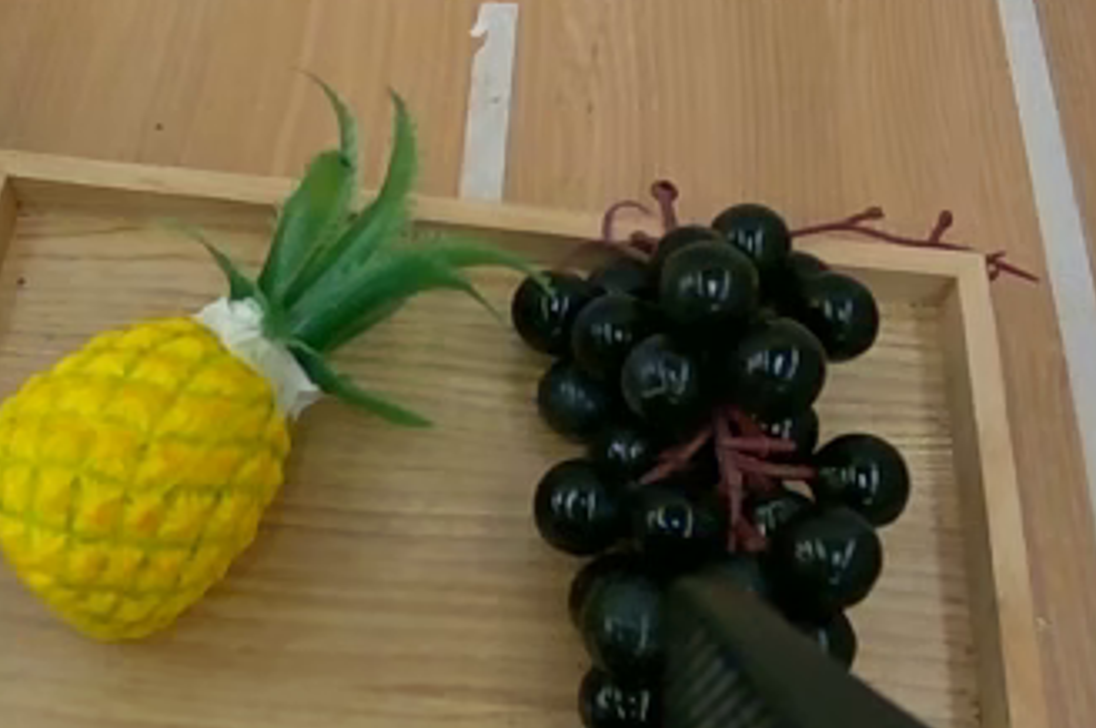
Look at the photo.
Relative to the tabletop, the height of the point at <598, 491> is 1.6 inches.
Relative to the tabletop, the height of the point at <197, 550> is 1.9 inches.
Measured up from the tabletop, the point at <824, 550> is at 2.3 inches.
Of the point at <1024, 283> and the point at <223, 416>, the point at <223, 416> is higher.
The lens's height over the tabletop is 11.8 inches.
